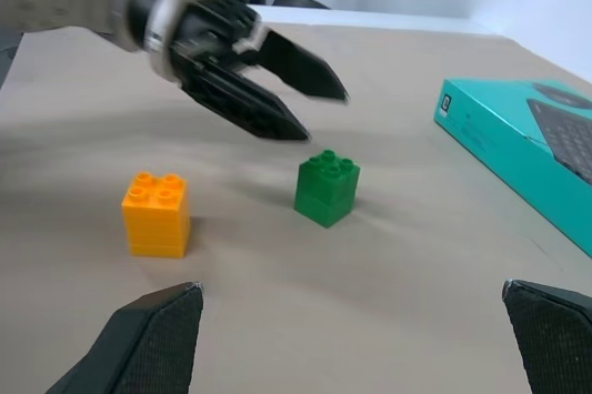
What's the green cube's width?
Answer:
4.3 centimeters
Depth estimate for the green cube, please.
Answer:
29.2 centimeters
